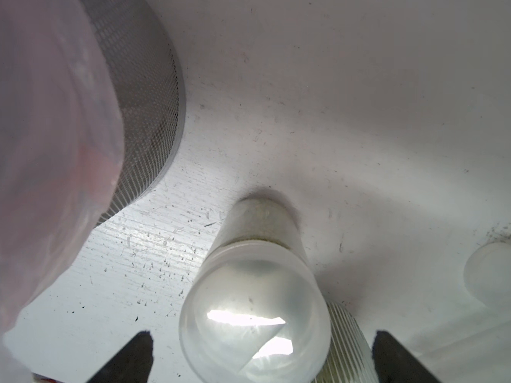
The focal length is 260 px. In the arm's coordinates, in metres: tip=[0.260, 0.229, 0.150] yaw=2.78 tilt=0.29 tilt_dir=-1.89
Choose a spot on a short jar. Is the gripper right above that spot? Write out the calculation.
Short jar: at (254, 328)
Going straight down, the gripper lands at: (262, 325)
Error right in the image ≈ -0.004 m
Error up in the image ≈ -0.001 m
Image right, in the arm's axes = (cos(yaw), sin(yaw)) = (cos(2.78), sin(2.78)) = (-0.935, 0.354)
Image up, in the arm's axes = (-sin(yaw), cos(yaw)) = (-0.354, -0.935)
Move = error right * image right + error up * image up = -0.004 * (-0.935, 0.354) + (-0.001) * (-0.354, -0.935) = (0.004, 0.000) m
New position = tip + move = (0.260, 0.229) + (0.004, 0.000) = (0.264, 0.229) m
Distance to move = sqrt(0.004^2 + 0.000^2) = 0.004 m
Lined up (within 0.02 m)? 0.004 < 0.02, so yes
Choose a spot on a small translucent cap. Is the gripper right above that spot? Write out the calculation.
Small translucent cap: at (500, 273)
Going straight down, the gripper lands at: (262, 325)
Error right in the image ≈ 0.217 m
Error up in the image ≈ -0.038 m (as if seen from straight overhead; perspective puts the point's pixel above the landing spot)
Image right, in the arm's axes = (cos(yaw), sin(yaw)) = (cos(2.78), sin(2.78)) = (-0.935, 0.354)
Image up, in the arm's axes = (-sin(yaw), cos(yaw)) = (-0.354, -0.935)
Move = error right * image right + error up * image up = 0.217 * (-0.935, 0.354) + (-0.038) * (-0.354, -0.935) = (-0.189, 0.112) m
New position = tip + move = (0.260, 0.229) + (-0.189, 0.112) = (0.071, 0.341) m
Distance to move = sqrt((-0.189)^2 + 0.112^2) = 0.220 m
Lined up (within 0.02 m)? 0.220 >= 0.02, so no
